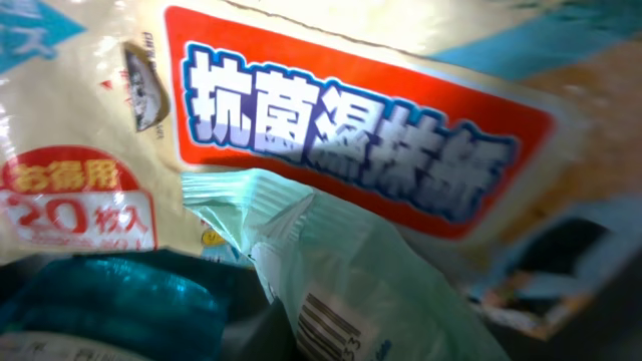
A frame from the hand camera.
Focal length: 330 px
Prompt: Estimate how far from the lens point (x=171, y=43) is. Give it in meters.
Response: Depth: 0.08 m.

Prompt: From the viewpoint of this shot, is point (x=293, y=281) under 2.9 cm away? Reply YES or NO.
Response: NO

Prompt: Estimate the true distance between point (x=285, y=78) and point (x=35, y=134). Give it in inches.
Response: Straight line: 3 in.

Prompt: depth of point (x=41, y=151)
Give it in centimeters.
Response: The depth is 10 cm.

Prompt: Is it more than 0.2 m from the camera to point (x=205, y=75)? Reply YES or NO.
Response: NO

